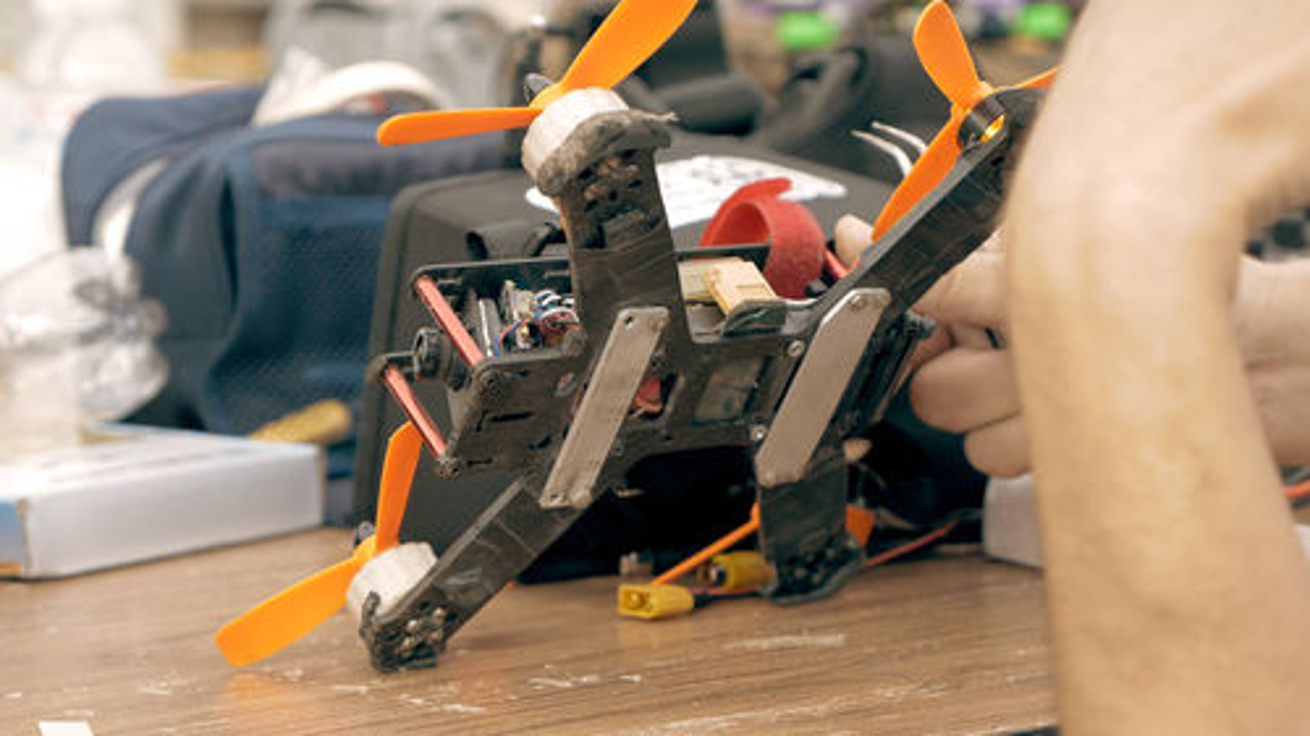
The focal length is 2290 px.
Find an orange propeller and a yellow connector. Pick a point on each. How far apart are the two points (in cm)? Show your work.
Orange propeller: at (331, 580), depth ≈ 84.2 cm
Yellow connector: at (656, 601), depth ≈ 89.1 cm
Gap in the image plane ≈ 12.0 cm
Depth gap = 89.1 − 84.2 = 4.9 cm
Total distance = √(gap in the image plane² + depth gap²) = √(12.0² + 4.9²) = 13.0 cm
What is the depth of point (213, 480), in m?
1.034
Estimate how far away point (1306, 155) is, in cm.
59.2
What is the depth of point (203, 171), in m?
1.149
